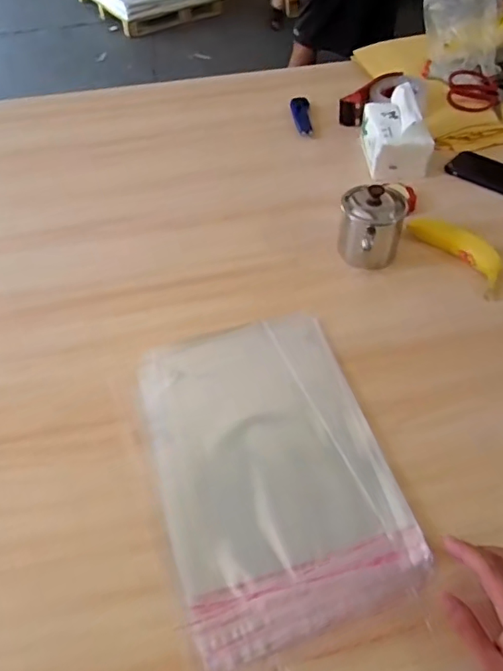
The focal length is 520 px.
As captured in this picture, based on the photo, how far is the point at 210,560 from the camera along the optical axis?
1.653 feet

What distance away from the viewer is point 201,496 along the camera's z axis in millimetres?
541

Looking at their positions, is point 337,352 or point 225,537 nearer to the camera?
point 225,537

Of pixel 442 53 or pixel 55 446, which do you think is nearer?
pixel 55 446

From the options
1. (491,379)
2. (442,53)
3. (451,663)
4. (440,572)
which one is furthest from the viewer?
(442,53)

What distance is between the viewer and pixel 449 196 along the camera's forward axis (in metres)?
0.88

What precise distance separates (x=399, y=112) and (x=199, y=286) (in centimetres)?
45.9

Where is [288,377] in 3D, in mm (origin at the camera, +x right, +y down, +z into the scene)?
(44, 49, 638)

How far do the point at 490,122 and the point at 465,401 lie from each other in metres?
0.65

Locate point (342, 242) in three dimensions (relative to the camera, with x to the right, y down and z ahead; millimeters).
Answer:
(136, -139, 775)

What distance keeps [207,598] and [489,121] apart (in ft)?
3.17

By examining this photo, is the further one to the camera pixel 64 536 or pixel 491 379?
pixel 491 379

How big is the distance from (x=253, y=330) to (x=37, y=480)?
31.0cm

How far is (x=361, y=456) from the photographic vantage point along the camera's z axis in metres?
0.57

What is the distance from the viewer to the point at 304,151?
97.2cm

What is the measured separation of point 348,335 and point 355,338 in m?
0.01

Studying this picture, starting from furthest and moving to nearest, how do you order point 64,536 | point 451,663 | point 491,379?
point 491,379, point 64,536, point 451,663

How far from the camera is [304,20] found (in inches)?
82.36

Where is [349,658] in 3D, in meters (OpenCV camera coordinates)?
(0.083, 0.271, 0.459)

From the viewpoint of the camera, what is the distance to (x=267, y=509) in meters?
0.55

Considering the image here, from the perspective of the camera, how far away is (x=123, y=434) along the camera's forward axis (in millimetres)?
586

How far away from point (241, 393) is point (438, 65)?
88.0 cm

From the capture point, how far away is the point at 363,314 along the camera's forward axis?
69.2 centimetres
